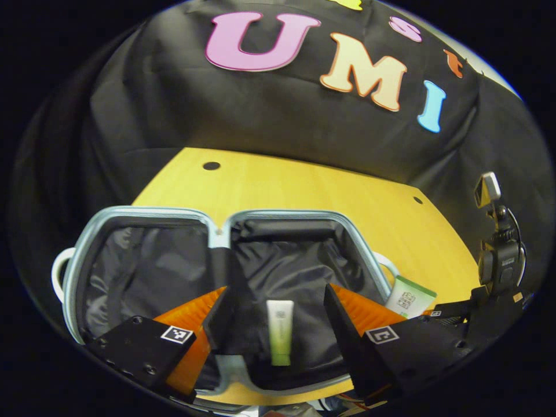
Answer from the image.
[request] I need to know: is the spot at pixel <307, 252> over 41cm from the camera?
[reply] no
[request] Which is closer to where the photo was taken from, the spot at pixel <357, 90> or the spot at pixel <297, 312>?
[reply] the spot at pixel <297, 312>
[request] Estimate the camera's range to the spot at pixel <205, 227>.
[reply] around 25.6cm
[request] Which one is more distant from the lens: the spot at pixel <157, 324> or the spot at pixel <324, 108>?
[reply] the spot at pixel <324, 108>
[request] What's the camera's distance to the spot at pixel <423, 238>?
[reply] around 45.5cm
